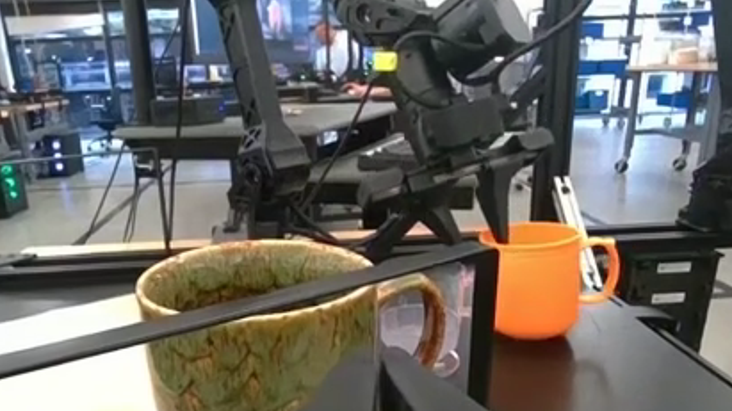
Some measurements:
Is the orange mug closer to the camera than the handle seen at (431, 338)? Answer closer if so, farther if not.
Farther.

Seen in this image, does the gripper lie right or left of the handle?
Left.

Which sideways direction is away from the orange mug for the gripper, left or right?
Left.

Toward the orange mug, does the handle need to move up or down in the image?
Up.

